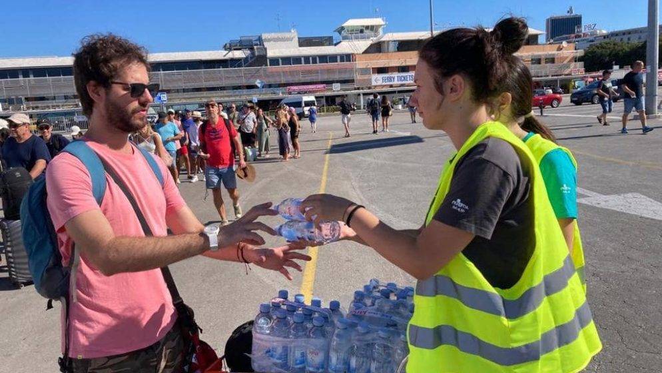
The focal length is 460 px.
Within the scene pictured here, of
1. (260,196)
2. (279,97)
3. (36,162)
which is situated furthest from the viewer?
(279,97)

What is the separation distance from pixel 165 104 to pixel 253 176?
74781mm

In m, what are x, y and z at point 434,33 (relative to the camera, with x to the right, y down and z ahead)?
(0.38, -0.56, 1.68)

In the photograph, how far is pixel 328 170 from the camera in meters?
12.8

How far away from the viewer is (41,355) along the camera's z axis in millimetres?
4039

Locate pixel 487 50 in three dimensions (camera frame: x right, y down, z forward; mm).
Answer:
(518, -448, 1525)

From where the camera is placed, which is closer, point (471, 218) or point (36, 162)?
point (471, 218)

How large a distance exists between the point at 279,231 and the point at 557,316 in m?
1.44

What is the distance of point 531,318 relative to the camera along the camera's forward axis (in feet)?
4.75

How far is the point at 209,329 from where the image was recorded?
14.0ft

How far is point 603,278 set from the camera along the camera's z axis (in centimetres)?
464

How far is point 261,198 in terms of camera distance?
10.1 metres

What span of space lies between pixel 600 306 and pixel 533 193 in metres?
3.34

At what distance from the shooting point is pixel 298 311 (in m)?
2.53

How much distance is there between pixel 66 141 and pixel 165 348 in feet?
25.2

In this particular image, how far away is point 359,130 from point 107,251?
2505 cm

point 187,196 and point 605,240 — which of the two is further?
point 187,196

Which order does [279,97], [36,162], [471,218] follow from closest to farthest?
[471,218] → [36,162] → [279,97]

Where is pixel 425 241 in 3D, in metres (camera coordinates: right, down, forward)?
(0.30, 0.17, 1.45)

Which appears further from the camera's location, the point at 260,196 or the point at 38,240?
the point at 260,196

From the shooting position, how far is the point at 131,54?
6.66 ft

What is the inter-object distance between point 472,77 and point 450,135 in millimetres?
224

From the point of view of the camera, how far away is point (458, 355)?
1.48m
